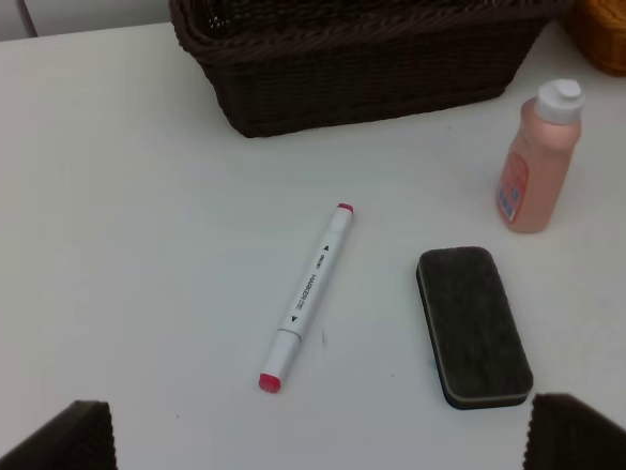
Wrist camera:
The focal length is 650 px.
1. Suppose the picture is mirrored top-to-bottom. Is the black eraser at (473, 327) then to the left or right of the white marker at (307, 299)?
right
2. Is it true or false that the white marker at (307, 299) lies on the side of the black eraser at (473, 327) opposite the left?
false
3. If the gripper's shell got scuffed by the pink bottle at (537, 161), which side, left or right in the camera's view, would the scuff least likely be on?
left
4. If this photo were printed on thin paper and viewed from the front, which side would the pink bottle at (537, 161) be on, left or right?
right
